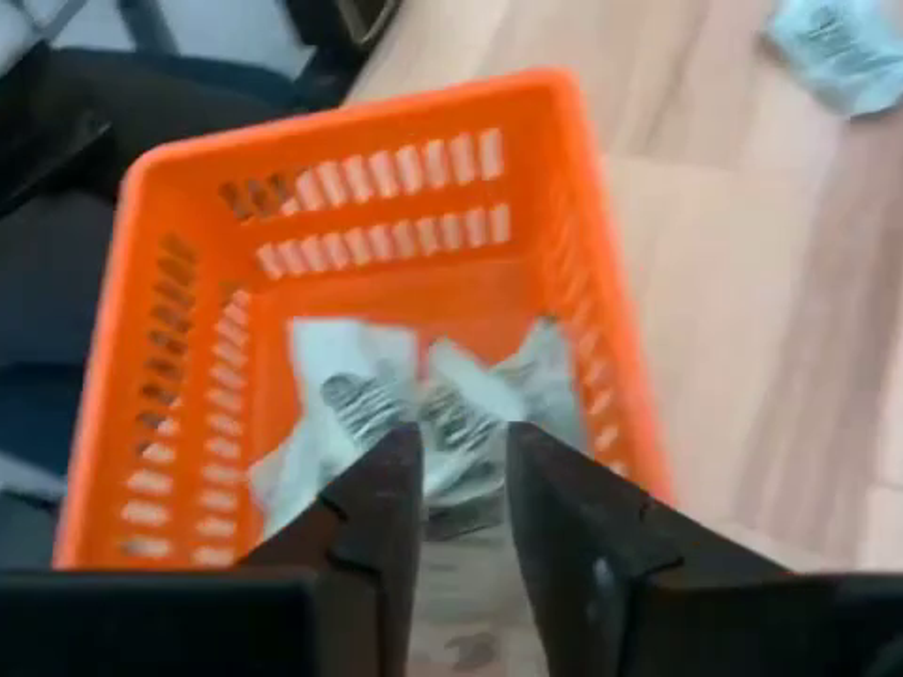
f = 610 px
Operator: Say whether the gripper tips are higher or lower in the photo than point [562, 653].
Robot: Higher
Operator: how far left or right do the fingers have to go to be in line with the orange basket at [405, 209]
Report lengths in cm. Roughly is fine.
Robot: Left by 1 centimetre
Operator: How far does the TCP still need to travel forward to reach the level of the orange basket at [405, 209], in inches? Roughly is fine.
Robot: 3 inches
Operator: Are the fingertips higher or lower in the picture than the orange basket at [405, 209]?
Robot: Lower
